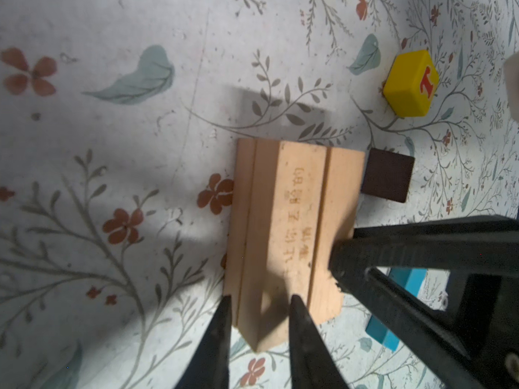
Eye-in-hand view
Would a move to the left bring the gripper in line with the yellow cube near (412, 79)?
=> No
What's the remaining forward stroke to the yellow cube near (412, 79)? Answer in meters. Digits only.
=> 0.097
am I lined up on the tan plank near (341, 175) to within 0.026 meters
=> No
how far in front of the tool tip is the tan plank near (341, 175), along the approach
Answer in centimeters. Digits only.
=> 3.2
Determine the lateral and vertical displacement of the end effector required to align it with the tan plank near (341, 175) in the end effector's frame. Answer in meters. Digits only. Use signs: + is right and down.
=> 0.036, -0.038
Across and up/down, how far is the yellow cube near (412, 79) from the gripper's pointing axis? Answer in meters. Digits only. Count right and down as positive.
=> 0.096, -0.065
